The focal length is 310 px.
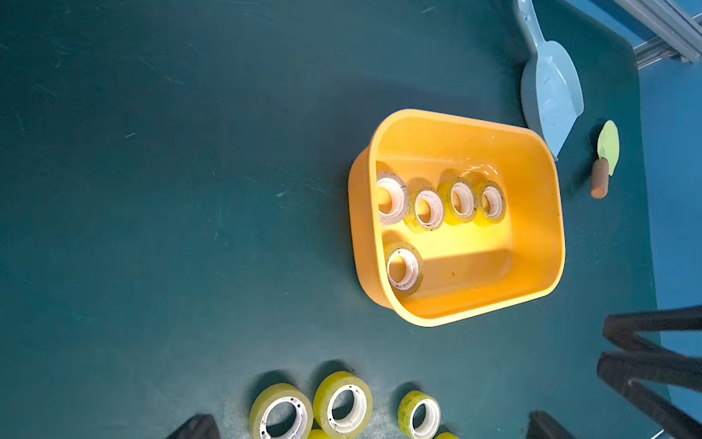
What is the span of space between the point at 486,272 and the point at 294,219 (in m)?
0.23

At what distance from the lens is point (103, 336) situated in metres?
0.21

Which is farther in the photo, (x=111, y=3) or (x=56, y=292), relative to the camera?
(x=111, y=3)

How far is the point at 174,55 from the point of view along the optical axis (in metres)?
0.24

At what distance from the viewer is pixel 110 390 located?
0.675ft

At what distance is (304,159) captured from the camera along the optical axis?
0.28 meters

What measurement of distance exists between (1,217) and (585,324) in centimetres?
62.6

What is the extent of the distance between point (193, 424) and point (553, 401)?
18.66 inches

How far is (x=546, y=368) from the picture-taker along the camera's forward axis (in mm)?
391

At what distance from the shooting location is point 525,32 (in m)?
0.40

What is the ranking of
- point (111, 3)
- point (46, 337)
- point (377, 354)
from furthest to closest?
point (377, 354) → point (111, 3) → point (46, 337)

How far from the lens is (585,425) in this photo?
41.9 centimetres

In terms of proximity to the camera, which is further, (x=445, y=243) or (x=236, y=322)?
(x=445, y=243)

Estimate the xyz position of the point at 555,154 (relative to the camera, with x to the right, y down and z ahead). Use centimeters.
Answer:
(29.7, -8.8, 43.7)

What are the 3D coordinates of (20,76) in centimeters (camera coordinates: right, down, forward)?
(-19.6, -8.0, 20.6)

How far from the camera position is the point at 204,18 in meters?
0.26

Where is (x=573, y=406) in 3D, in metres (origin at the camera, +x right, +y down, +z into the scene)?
(0.315, 0.247, 0.411)

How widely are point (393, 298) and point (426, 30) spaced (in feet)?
0.94

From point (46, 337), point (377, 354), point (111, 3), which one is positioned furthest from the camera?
point (377, 354)

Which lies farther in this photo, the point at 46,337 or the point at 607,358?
the point at 46,337

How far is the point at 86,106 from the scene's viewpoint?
0.22 meters

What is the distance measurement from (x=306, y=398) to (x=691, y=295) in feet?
2.42

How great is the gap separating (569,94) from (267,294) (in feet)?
1.62
